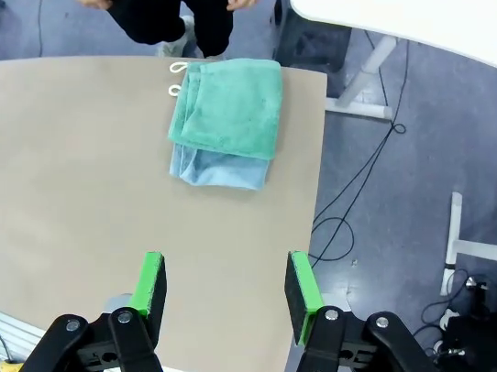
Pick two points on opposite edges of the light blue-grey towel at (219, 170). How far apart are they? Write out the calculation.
Physical size: about 17.0 cm
Edge pixels: (171, 162), (264, 178)
Size in the image = sqrt((264 - 171)^2 + (178 - 162)^2) = 94 px
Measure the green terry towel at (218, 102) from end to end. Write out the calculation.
Physical size: about 18.2 cm
Edge pixels: (178, 97), (279, 111)
Size in the image = sqrt((279 - 178)^2 + (111 - 97)^2) = 102 px
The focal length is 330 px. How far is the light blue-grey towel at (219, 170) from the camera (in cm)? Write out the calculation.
Distance from the camera = focal length * physical size / size in the image = 330 * 17.0 / 94 = 59.7 cm
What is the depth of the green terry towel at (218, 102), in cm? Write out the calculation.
Distance from the camera = focal length * physical size / size in the image = 330 * 18.2 / 102 = 58.9 cm
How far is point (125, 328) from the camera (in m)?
0.094
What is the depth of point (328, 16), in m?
0.603
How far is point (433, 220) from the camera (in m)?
1.349
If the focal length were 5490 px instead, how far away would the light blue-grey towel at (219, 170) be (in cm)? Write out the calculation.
Distance from the camera = focal length * physical size / size in the image = 5490 * 17.0 / 94 = 992.9 cm
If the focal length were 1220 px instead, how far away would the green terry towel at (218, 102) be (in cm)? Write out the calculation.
Distance from the camera = focal length * physical size / size in the image = 1220 * 18.2 / 102 = 217.7 cm
